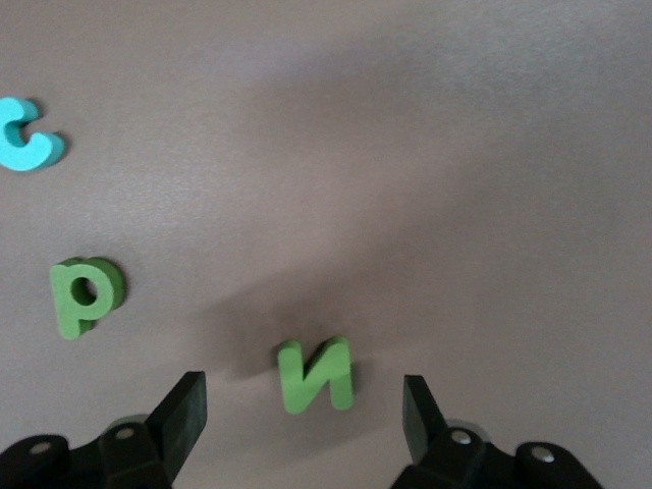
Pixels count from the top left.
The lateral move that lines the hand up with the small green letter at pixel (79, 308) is 9 cm left.
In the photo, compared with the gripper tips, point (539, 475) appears lower.
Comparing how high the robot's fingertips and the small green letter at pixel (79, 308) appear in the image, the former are lower.
